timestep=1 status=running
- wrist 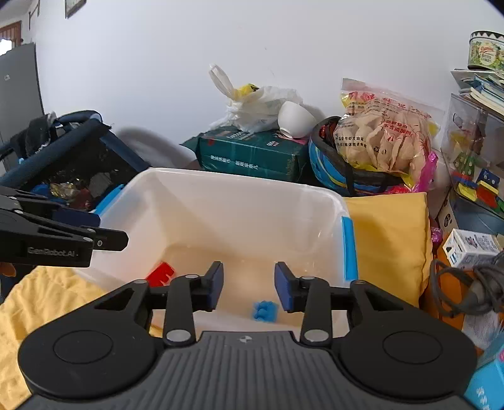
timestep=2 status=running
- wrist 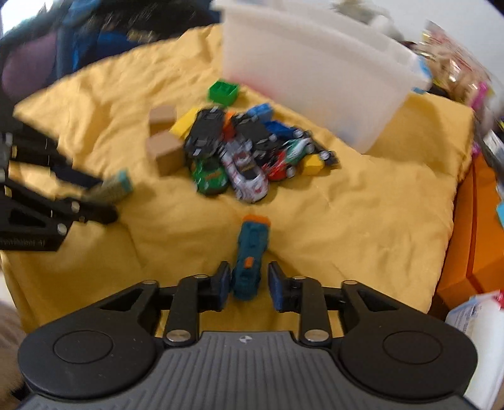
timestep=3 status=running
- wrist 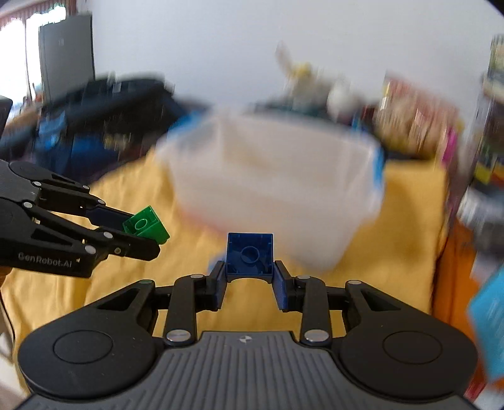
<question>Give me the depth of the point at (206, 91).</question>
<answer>1029 mm.</answer>
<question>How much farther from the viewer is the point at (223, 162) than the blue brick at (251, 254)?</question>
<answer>299 mm.</answer>
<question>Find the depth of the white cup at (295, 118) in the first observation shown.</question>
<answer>541 mm.</answer>
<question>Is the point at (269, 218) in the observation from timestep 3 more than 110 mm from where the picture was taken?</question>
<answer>Yes.</answer>
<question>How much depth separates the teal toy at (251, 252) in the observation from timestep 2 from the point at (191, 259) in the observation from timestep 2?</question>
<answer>38 mm.</answer>
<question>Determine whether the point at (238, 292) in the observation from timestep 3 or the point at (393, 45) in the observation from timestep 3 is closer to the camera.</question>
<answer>The point at (238, 292) in the observation from timestep 3.</answer>
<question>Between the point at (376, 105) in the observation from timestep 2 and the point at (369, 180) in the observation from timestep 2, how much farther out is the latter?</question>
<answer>37 mm.</answer>
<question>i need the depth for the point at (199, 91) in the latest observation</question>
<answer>1052 mm.</answer>
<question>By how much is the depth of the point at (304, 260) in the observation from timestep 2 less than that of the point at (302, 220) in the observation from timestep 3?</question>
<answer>47 mm.</answer>
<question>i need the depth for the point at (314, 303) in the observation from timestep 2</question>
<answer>75 mm.</answer>
